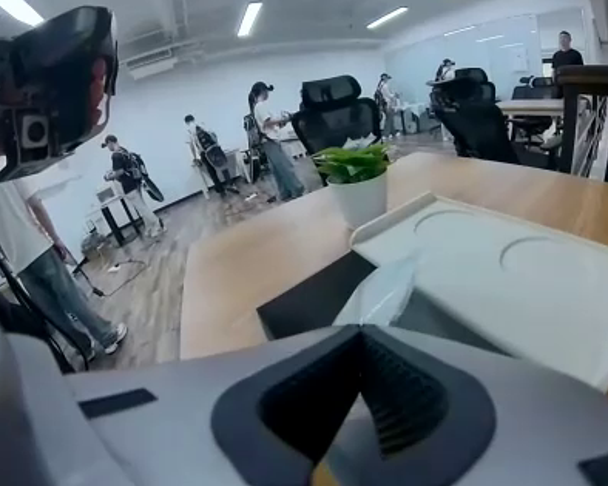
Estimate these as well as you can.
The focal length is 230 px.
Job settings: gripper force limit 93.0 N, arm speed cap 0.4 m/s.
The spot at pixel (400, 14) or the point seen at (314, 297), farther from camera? the spot at pixel (400, 14)
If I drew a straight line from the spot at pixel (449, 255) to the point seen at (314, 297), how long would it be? 13.7 centimeters
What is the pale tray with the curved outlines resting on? The wooden table
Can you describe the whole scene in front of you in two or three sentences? I see a bright room with white walls, a wood-look floor and several people standing around, some wearing caps and gear on their backs. In front of me is a wooden table with a potted plant, a pale tray and something dark and flat on it, with black office chairs beyond. Gripper jaws are at the bottom of my view, and a dark device is close by at the upper left.
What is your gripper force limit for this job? 93.0 N
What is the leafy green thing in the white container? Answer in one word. Plant
